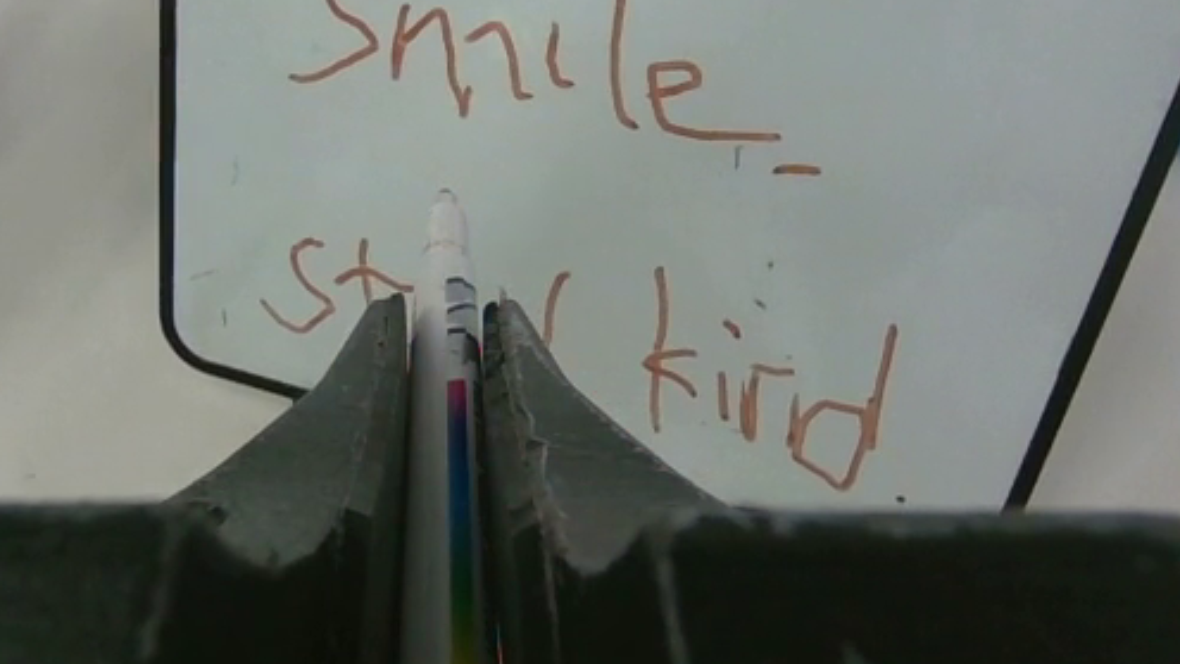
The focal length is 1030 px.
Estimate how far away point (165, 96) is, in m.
0.344
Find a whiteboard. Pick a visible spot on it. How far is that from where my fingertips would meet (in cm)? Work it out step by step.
Where the fingertips would meet: at (448, 319), depth ~ 15.0 cm
Whiteboard: at (788, 86), depth ~ 28.6 cm
Ahead = object depth - fingertip depth = 28.6 - 15.0 = 13.6 cm
Right of the fingertips ~ 9.3 cm
Down from the fingertips ~ -4.9 cm
Distance = sqrt(ahead**2 + right**2 + down**2) = sqrt(13.6**2 + 9.3**2 + (-4.9)**2) = 17.2 cm
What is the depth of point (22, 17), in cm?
51.5
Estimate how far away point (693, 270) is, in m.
0.314
